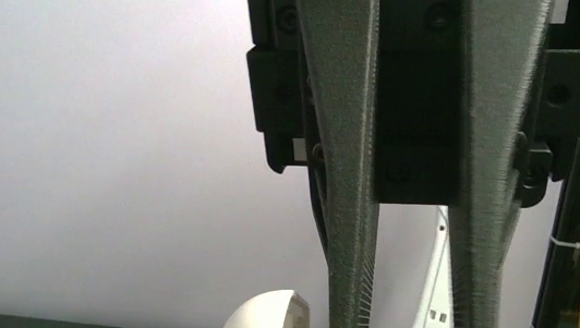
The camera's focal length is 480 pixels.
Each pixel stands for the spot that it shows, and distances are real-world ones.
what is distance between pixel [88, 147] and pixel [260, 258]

32.4 cm

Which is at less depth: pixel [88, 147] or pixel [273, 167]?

pixel [273, 167]

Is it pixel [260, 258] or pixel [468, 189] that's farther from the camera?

pixel [260, 258]

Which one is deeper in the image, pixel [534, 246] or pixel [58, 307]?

pixel [58, 307]

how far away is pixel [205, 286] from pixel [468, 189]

76.6 cm

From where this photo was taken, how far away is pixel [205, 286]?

80.8 cm

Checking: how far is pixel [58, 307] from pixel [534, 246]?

80.7 cm

